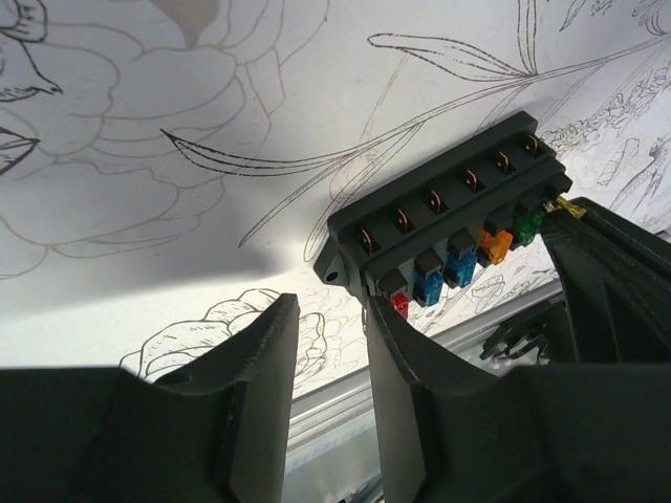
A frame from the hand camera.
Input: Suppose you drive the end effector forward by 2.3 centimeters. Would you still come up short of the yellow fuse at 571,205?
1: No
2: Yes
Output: 2
